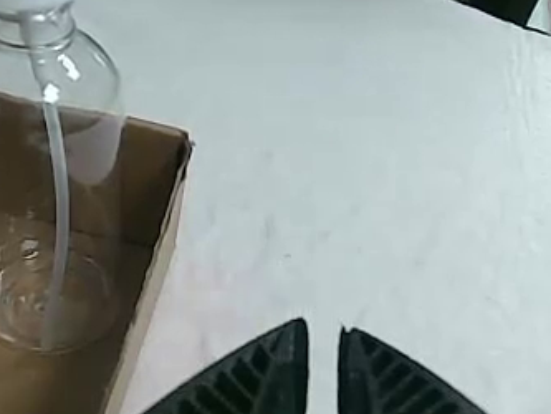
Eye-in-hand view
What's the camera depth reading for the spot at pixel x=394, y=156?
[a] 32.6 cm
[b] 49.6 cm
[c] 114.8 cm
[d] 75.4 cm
[a] 32.6 cm
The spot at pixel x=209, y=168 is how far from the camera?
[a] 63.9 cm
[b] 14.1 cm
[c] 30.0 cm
[c] 30.0 cm
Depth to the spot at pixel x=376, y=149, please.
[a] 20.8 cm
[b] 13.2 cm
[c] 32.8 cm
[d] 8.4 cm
[c] 32.8 cm
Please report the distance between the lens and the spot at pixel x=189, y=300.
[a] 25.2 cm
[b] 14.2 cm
[a] 25.2 cm
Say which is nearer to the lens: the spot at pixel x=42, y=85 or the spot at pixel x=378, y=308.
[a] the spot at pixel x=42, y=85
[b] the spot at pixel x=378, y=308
[a] the spot at pixel x=42, y=85
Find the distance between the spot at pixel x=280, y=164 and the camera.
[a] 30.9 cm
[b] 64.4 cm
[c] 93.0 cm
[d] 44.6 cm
[a] 30.9 cm
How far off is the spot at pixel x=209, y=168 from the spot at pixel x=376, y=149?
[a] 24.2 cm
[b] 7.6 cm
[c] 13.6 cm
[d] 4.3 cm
[b] 7.6 cm
